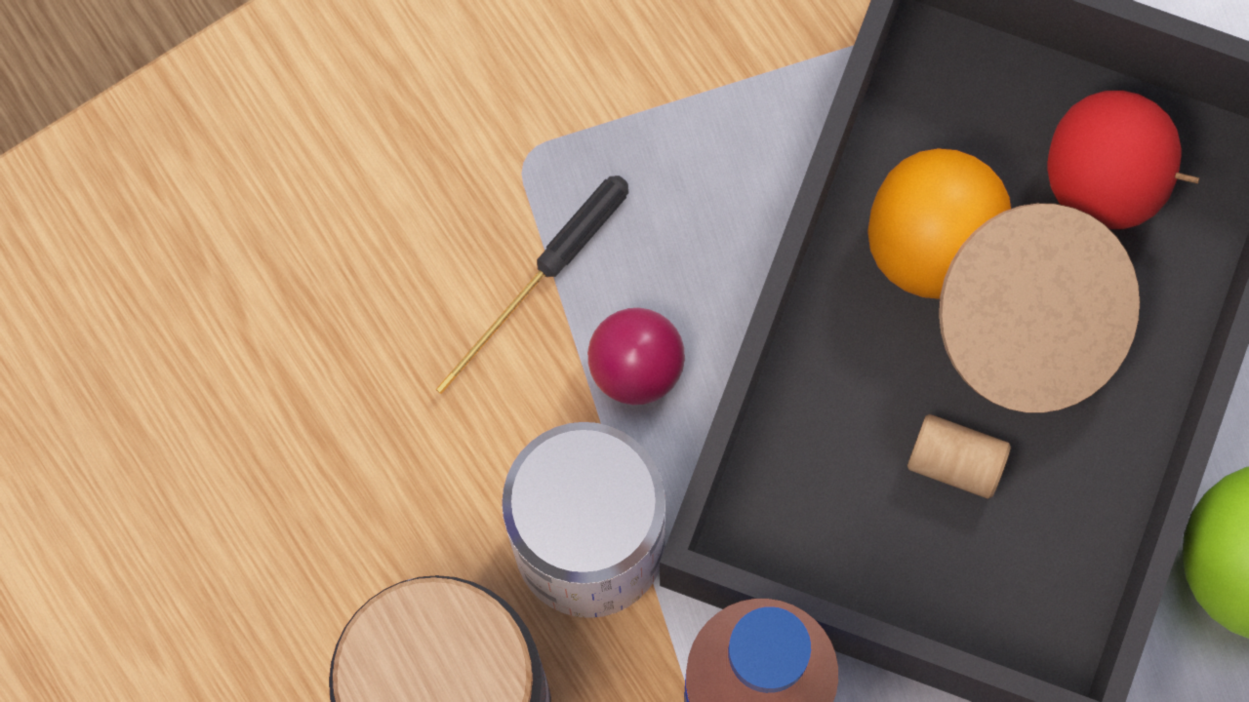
| range to point [197, 590] | 1.43 meters |
| the coaster at [1039, 307] depth (from camera) | 1.40 meters |
| the ball at [636, 356] or the bottle at [761, 656] farther away | the ball |
| direct distance the ball at [636, 356]–the bottle at [761, 656] | 0.25 meters |
| point [71, 283] camera distance | 1.46 meters |
| 3D dist the can at [585, 519] to the coaster at [1039, 307] | 0.23 meters |
